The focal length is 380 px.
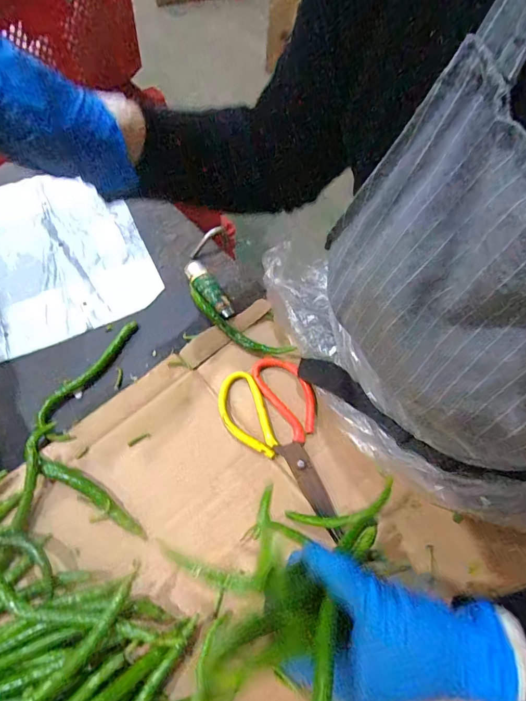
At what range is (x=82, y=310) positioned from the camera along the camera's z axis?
19.91 inches

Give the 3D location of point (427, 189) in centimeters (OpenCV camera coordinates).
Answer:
(8.8, -8.6, 22.3)

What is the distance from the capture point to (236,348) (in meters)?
0.487

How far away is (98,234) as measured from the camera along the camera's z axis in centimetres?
56.0

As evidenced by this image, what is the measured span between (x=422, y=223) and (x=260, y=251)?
13.99 inches

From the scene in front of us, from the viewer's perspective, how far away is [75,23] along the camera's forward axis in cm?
86.3

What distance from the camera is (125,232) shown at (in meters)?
0.563

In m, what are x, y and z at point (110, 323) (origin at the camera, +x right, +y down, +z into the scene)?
(-0.207, -0.035, 0.504)

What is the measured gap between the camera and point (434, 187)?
8.65 inches

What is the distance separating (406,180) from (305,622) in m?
0.268

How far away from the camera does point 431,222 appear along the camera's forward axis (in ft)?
0.739

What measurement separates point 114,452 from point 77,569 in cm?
12.0

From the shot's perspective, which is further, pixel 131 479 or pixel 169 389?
pixel 169 389

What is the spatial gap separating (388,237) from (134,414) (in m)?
0.332

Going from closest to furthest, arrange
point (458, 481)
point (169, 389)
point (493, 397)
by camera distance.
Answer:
1. point (493, 397)
2. point (458, 481)
3. point (169, 389)

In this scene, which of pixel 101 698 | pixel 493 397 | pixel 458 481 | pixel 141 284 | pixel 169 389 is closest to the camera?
pixel 493 397

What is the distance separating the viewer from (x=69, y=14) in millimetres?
843

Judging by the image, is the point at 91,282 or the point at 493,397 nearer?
the point at 493,397

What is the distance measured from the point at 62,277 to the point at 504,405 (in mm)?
531

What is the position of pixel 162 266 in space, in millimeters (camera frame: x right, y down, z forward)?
(-147, -118, 547)

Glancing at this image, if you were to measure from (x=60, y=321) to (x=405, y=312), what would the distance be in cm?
43.1

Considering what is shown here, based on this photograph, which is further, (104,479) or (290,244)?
(290,244)

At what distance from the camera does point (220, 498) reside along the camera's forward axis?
0.413m
